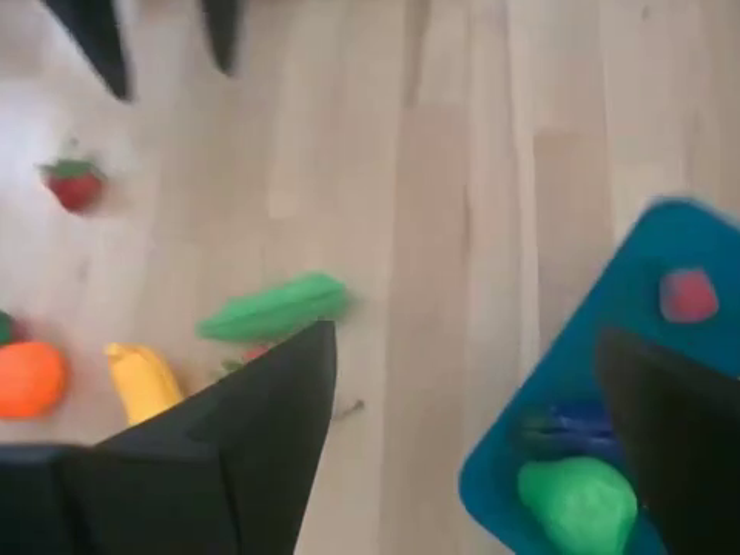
- The arm must reach the green pear, starting from the red fruit located at (74, 179); which direction across the image is that, right or left?
- Right
- Starting at the green pear in the picture, which horizontal direction leads toward the red fruit located at (74, 179), left or right?
- Left
- To make 'the green pear is ___ the camera than the red fruit located at (74, 179)' false, which would you put in the blank, closer to or farther from?
- Farther from
- Turn the image a quarter turn counterclockwise. Which of the red fruit located at (74, 179) or the green pear would then be further right?
- The green pear
- If you slide a sheet of paper up over the printed photo from its bottom edge, which of the green pear or the red fruit located at (74, 179) gets hidden first?
- The green pear
